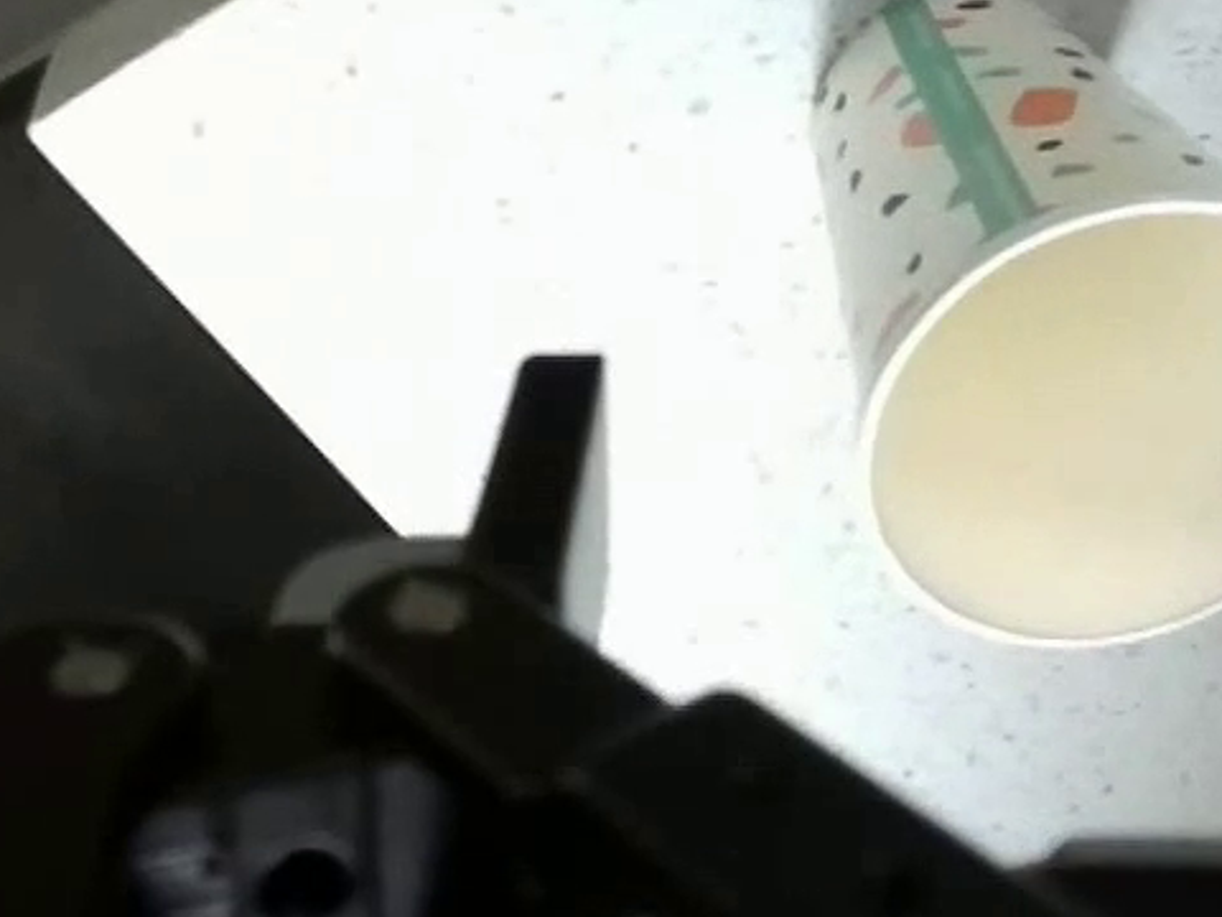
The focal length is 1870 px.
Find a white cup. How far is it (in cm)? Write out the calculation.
Pixel: (1116, 334)
Edge pixels: (881, 539), (1197, 149)
Size in the image = sqrt((1197 - 881)^2 + (539 - 149)^2) = 502 px
True size: about 8.2 cm
Depth = focal length * true size / size in the image = 1870 * 8.2 / 502 = 30.5 cm
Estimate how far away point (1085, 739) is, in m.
0.49
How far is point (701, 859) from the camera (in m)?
0.09
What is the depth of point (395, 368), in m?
0.40
